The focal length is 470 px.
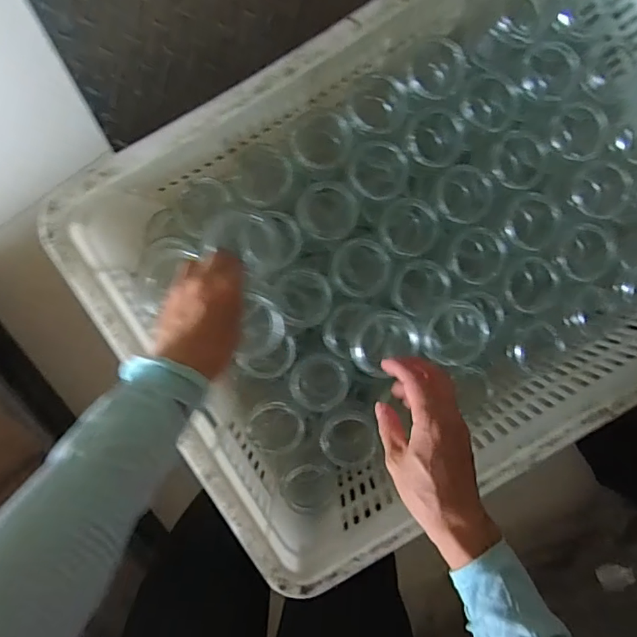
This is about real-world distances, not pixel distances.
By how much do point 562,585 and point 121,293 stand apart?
101.6cm

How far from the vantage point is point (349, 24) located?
14.88 inches

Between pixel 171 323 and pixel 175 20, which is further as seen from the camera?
pixel 175 20

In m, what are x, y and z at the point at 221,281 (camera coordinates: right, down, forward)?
(-0.073, -0.028, 0.363)

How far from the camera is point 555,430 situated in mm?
434

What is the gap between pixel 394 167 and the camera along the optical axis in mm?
550

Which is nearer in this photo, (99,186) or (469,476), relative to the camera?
(469,476)

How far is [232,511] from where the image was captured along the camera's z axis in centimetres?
44.1

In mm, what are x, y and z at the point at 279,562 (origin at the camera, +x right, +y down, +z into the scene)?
(-36, 227, 448)

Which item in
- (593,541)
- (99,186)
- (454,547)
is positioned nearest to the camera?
(454,547)

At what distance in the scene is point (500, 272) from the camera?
519mm

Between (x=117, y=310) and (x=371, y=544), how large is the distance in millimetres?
313

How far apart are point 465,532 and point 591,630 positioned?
80.2 centimetres

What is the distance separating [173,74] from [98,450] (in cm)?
62.5

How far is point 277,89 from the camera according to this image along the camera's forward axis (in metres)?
0.39

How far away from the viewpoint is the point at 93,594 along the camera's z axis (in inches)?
9.83

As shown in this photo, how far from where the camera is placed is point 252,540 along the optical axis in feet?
1.45

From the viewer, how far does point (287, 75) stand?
387 mm

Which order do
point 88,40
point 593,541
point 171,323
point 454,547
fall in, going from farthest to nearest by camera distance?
point 593,541 > point 88,40 > point 171,323 > point 454,547

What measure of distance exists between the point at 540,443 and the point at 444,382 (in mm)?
139

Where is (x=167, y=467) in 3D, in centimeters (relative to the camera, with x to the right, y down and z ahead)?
(-9.6, 9.5, 30.9)

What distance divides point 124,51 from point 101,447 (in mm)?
649

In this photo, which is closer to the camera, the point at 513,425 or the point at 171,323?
the point at 171,323
